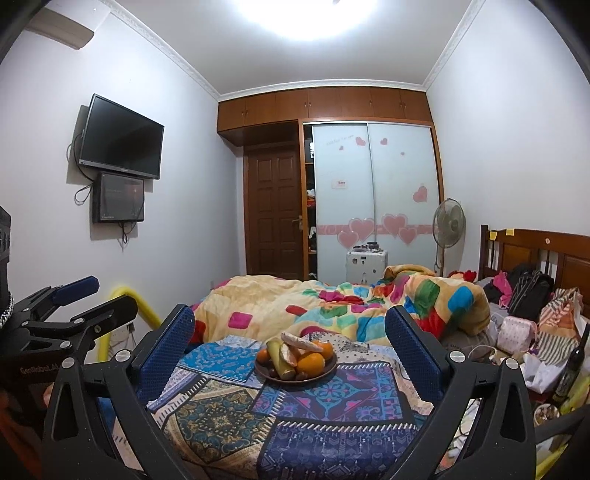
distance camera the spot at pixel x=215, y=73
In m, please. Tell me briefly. The range from the camera to the spot at pixel x=215, y=73 is 1.82 metres.
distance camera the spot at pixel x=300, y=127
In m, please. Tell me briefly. The range from the camera to the spot at pixel x=300, y=127 is 2.23 metres.
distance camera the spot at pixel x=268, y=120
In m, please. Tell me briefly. The range from the camera to the spot at pixel x=268, y=120 is 2.28 metres.
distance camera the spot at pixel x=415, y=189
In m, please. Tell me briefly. The range from the camera to the spot at pixel x=415, y=189 is 2.06 metres.
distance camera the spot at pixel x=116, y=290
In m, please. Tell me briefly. The range from the camera to the spot at pixel x=116, y=290 is 1.10 metres.
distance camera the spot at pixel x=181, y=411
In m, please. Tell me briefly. The range from the camera to the spot at pixel x=181, y=411 is 0.30 metres.
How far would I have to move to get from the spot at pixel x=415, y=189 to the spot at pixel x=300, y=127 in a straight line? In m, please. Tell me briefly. From the spot at pixel x=415, y=189 to the spot at pixel x=300, y=127 it is 1.39 metres.
